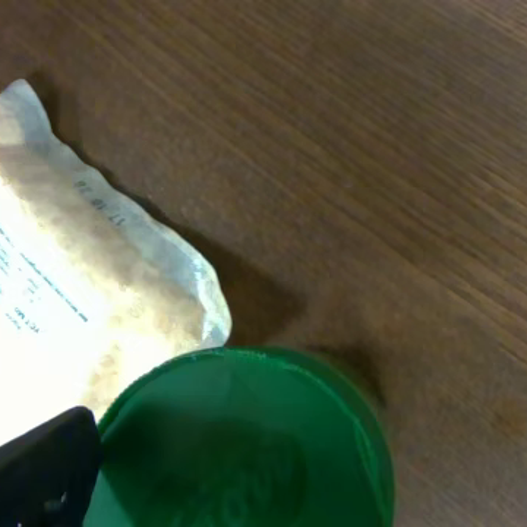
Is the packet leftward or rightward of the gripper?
left
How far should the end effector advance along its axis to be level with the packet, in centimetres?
8.0 centimeters
